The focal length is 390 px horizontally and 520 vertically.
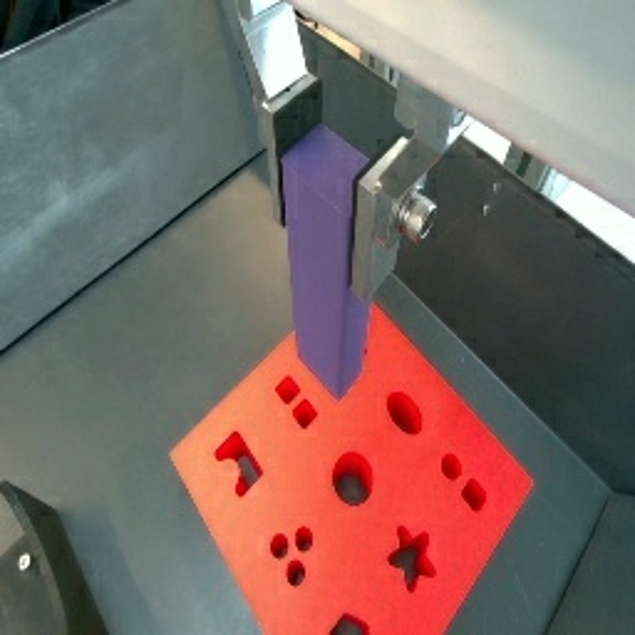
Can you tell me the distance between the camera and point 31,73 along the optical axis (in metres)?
0.452

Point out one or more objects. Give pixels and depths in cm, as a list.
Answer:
- block (331, 288): 14.7 cm

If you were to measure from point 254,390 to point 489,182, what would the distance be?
266 mm

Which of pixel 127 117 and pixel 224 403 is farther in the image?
pixel 127 117

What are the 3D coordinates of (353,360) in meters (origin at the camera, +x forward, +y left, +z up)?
(0.185, -0.021, -0.016)

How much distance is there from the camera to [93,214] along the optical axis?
1.590 ft

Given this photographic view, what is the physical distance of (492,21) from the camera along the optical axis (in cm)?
6.3

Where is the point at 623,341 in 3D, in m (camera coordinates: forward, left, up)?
(0.320, -0.262, -0.015)

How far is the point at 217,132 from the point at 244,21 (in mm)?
479

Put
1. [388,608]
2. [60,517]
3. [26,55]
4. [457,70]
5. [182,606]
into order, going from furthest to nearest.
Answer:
[26,55]
[60,517]
[182,606]
[388,608]
[457,70]

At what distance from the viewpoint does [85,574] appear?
1.145 ft

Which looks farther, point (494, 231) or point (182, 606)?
point (494, 231)

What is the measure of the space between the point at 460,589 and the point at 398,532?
0.055m

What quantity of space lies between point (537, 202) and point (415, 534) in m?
0.238

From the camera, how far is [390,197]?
108mm

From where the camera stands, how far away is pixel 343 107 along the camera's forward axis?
0.481 metres

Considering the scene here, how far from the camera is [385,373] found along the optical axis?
0.377 meters

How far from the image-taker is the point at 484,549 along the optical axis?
310mm
